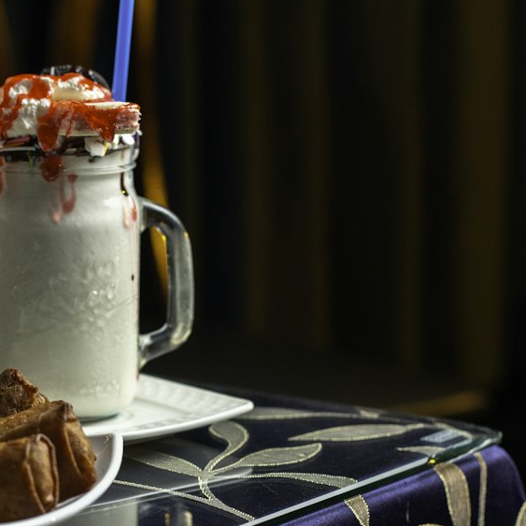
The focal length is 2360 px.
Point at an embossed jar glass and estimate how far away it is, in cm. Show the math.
Location: (72, 277)
Edge pixels: (47, 157), (96, 416)
Span in the image = sqrt((96 - 47)^2 + (416 - 157)^2) = 264 px
True span: about 13.1 cm
Depth = focal length * true span / span in the image = 2360 * 13.1 / 264 = 117.1 cm
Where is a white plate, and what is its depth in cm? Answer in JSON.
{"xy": [160, 411], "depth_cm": 120.5}
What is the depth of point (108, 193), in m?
1.175
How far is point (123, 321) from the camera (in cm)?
118.2
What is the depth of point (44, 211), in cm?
116.4
